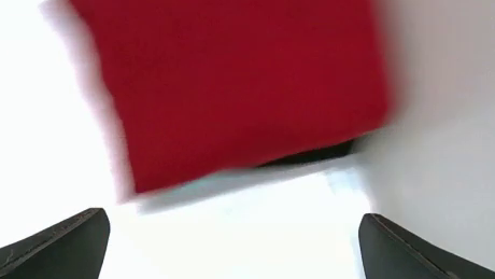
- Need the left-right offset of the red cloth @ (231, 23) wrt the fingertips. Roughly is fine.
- 1 cm left
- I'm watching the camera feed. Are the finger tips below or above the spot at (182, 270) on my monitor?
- above
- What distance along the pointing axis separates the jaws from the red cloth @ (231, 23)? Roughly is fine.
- 25 cm
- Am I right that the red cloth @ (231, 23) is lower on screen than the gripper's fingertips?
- no
